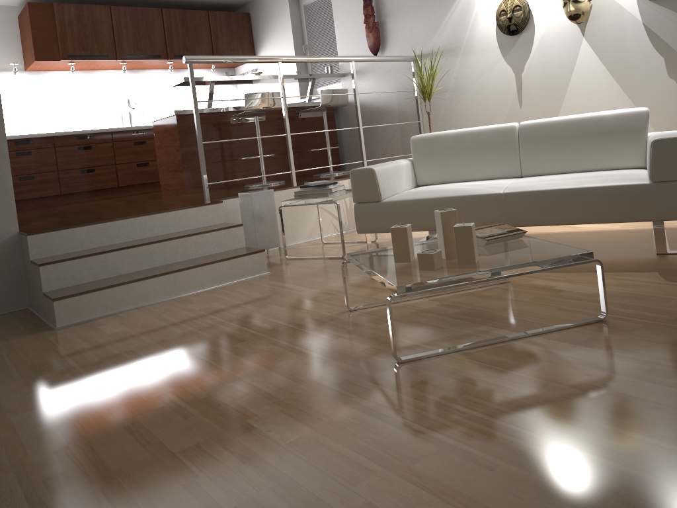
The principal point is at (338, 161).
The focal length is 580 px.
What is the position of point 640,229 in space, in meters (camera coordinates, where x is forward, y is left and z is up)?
(3.51, -1.83, -0.42)

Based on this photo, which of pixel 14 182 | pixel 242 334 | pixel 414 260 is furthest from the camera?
pixel 14 182

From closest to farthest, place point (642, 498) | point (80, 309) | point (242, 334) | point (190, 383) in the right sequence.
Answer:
point (642, 498)
point (190, 383)
point (242, 334)
point (80, 309)

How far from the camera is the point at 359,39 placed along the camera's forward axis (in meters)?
6.15

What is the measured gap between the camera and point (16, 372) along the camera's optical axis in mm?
2258

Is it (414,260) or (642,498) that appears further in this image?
(414,260)

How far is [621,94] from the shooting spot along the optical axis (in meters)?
4.02

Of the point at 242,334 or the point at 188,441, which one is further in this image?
the point at 242,334

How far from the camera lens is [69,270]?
3119mm

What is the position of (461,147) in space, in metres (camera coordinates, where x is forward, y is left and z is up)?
(3.78, -0.81, 0.09)

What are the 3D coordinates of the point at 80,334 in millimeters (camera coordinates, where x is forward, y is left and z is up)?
(2694, 1201, -805)

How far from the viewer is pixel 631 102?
398 cm

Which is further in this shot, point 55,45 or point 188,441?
point 55,45

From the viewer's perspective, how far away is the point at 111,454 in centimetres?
150

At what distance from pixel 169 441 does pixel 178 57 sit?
6239 mm

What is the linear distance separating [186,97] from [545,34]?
5.04 meters

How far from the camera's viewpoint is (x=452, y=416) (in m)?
1.48

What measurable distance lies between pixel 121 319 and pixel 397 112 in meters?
3.60

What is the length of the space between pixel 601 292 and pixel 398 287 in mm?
758

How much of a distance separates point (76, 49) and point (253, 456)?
20.0 feet

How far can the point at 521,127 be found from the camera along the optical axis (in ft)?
11.9

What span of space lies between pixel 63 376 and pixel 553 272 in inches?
84.7

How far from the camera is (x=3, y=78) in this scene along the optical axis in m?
6.59
